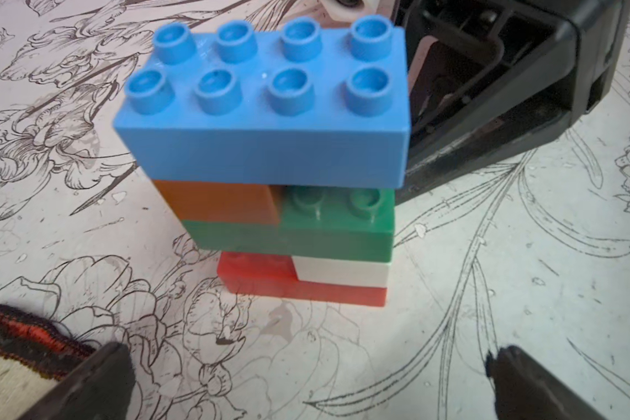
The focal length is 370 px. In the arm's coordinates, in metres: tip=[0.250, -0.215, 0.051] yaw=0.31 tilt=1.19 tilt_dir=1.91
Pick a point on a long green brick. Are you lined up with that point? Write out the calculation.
Long green brick: pixel (317, 231)
Where the gripper would land if lowered vertically: (327, 402)
Offset right in the image ~ 0.002 m
Offset up in the image ~ 0.029 m
Image right, in the arm's axes = (cos(yaw), sin(yaw)) = (cos(0.31), sin(0.31)) = (0.952, 0.305)
Image up, in the arm's axes = (-sin(yaw), cos(yaw)) = (-0.305, 0.952)
Move = offset right * image right + offset up * image up = 0.002 * (0.952, 0.305) + 0.029 * (-0.305, 0.952) = (-0.007, 0.028) m
Target = tip + move = (0.250, -0.215) + (-0.007, 0.028) = (0.243, -0.187) m
Length of the move = sqrt((-0.007)**2 + 0.028**2) = 0.029 m
Lined up (within 0.02 m)? 0.029 >= 0.02, so no
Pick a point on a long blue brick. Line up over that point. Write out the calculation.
Long blue brick: pixel (266, 129)
Where the gripper would land if lowered vertically: (327, 402)
Offset right in the image ~ -0.005 m
Offset up in the image ~ 0.028 m
Image right, in the arm's axes = (cos(yaw), sin(yaw)) = (cos(0.31), sin(0.31)) = (0.952, 0.305)
Image up, in the arm's axes = (-sin(yaw), cos(yaw)) = (-0.305, 0.952)
Move = offset right * image right + offset up * image up = -0.005 * (0.952, 0.305) + 0.028 * (-0.305, 0.952) = (-0.013, 0.025) m
Target = tip + move = (0.250, -0.215) + (-0.013, 0.025) = (0.237, -0.190) m
Length of the move = sqrt((-0.013)**2 + 0.025**2) = 0.028 m
Lined up before moving (within 0.02 m)? 0.028 >= 0.02, so no
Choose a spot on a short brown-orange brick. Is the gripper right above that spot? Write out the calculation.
Short brown-orange brick: pixel (218, 200)
Where the gripper would land if lowered vertically: (327, 402)
Offset right in the image ~ -0.023 m
Offset up in the image ~ 0.032 m
Image right, in the arm's axes = (cos(yaw), sin(yaw)) = (cos(0.31), sin(0.31)) = (0.952, 0.305)
Image up, in the arm's axes = (-sin(yaw), cos(yaw)) = (-0.305, 0.952)
Move = offset right * image right + offset up * image up = -0.023 * (0.952, 0.305) + 0.032 * (-0.305, 0.952) = (-0.032, 0.023) m
Target = tip + move = (0.250, -0.215) + (-0.032, 0.023) = (0.218, -0.192) m
Length of the move = sqrt((-0.032)**2 + 0.023**2) = 0.039 m
Lined up (within 0.02 m)? 0.039 >= 0.02, so no
